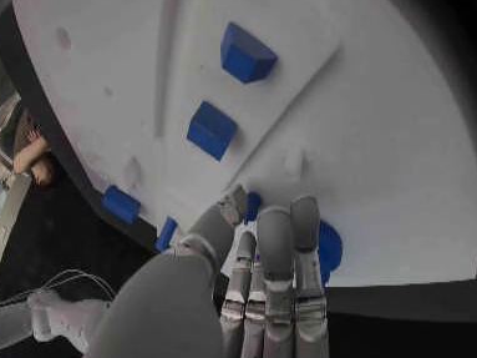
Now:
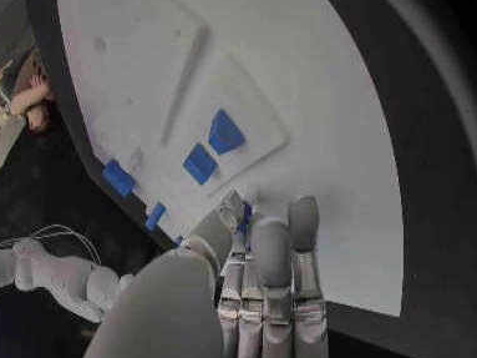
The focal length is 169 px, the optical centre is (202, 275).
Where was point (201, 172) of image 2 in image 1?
[214, 137]
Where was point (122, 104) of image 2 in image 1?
[101, 101]
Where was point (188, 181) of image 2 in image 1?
[199, 175]
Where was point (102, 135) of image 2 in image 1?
[91, 155]
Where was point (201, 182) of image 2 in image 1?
[216, 156]
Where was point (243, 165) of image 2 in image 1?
[279, 108]
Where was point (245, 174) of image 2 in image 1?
[281, 129]
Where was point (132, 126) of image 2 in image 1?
[119, 127]
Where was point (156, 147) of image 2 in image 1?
[151, 144]
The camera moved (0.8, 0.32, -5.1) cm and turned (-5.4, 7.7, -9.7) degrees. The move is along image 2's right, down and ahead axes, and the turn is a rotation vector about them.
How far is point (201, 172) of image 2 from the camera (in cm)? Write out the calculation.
Same point in image 1: (214, 137)
Lens distortion: too large to triangulate
Depth ≈ 11.5 cm
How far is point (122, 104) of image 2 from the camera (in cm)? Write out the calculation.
Same point in image 1: (101, 101)
Lens distortion: too large to triangulate
Depth ≈ 12.1 cm
